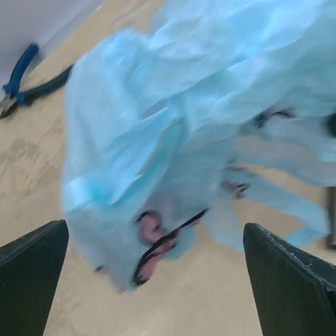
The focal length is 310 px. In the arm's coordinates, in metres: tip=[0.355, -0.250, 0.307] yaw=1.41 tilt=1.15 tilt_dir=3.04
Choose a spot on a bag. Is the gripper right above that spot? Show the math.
Bag: pixel (164, 138)
Spot straight below the gripper: (192, 260)
Gap right in the image ≈ 0.009 m, after correcting for the viewing angle (in raw pixels, the point is left of the landing spot)
Gap up in the image ≈ 0.033 m
Image right, in the arm's axes = (cos(yaw), sin(yaw)) = (cos(1.41), sin(1.41)) = (0.160, 0.987)
Image up, in the arm's axes = (-sin(yaw), cos(yaw)) = (-0.987, 0.160)
Move = gap right × image right + gap up × image up = 0.009 × (0.160, 0.987) + 0.033 × (-0.987, 0.160) = (-0.031, 0.014) m
Goal = tip + move = (0.355, -0.250) + (-0.031, 0.014) = (0.324, -0.236) m
Length of the move = √((-0.031)² + 0.014²) = 0.034 m
Lined up (within 0.02 m)? 0.034 ≥ 0.02, so no
